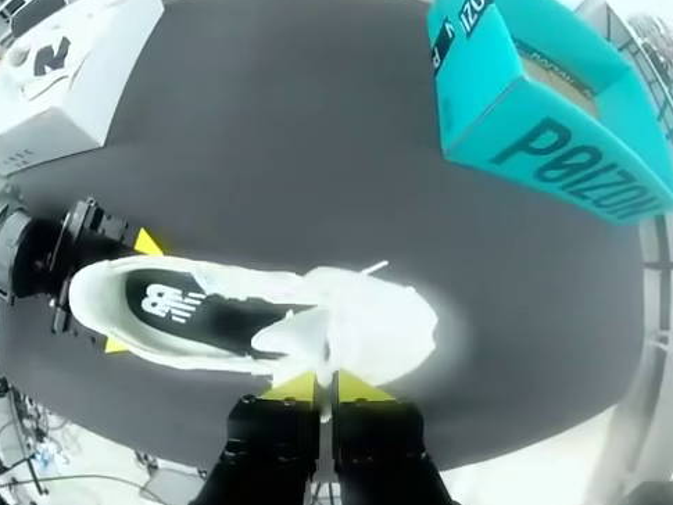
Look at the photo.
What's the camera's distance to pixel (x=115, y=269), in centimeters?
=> 17.6 cm.
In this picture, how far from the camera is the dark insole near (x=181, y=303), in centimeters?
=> 21.7 cm.
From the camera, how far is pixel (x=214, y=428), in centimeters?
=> 24.2 cm.
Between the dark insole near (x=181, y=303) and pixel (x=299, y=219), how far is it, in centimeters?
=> 13.4 cm.
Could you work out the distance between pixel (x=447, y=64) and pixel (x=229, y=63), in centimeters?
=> 26.9 cm.
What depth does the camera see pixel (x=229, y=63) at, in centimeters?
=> 29.9 cm.
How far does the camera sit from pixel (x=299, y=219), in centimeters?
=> 28.1 cm.
